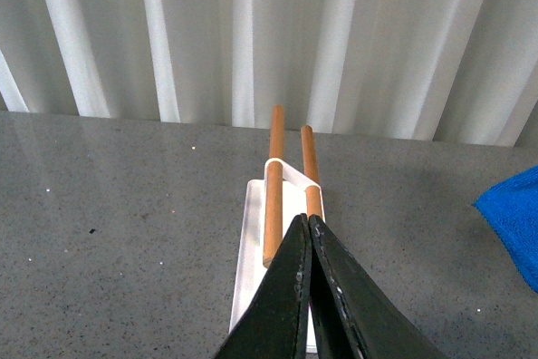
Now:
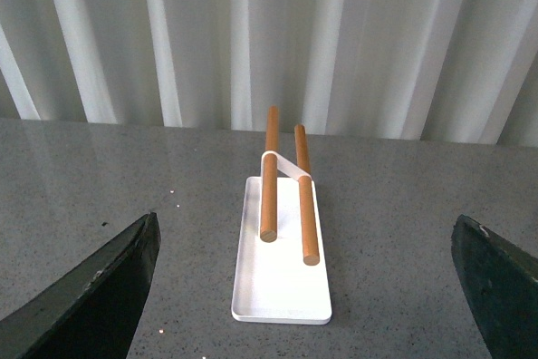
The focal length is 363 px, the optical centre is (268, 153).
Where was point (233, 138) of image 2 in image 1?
[234, 135]
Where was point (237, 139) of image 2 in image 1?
[238, 136]
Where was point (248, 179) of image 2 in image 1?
[249, 182]
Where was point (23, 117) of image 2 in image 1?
[10, 108]
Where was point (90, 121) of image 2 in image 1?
[81, 114]
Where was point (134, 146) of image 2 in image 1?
[128, 143]
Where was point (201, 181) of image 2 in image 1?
[199, 184]
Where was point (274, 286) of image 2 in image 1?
hidden
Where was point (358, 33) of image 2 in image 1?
[371, 25]
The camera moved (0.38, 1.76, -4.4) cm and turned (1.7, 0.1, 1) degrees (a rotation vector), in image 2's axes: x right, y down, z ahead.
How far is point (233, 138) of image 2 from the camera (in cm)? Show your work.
In image 1: (234, 135)
Lens distortion: small
Without the rotation = (234, 135) rotated by (-1.7, -0.1, -1) degrees = (233, 146)
Disparity in y = 146 - 138 = 8 px, too small to triangulate
Depth ≈ 71.0 cm
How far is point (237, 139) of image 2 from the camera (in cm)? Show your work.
In image 1: (238, 136)
Lens distortion: small
Without the rotation = (238, 136) rotated by (-1.7, -0.1, -1) degrees = (237, 147)
Disparity in y = 147 - 139 = 8 px, too small to triangulate
Depth ≈ 70.7 cm
